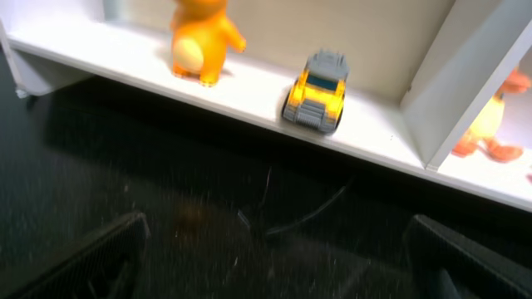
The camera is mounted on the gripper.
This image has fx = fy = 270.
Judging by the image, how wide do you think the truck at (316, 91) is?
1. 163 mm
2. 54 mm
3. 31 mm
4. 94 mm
2. 54 mm
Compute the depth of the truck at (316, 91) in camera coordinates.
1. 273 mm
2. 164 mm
1. 273 mm
